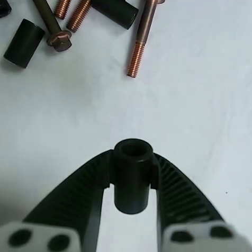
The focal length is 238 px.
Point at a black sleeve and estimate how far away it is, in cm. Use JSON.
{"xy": [133, 180], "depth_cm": 12.7}
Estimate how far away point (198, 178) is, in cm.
22.3
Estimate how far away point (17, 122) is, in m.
0.201
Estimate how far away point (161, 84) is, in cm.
21.2
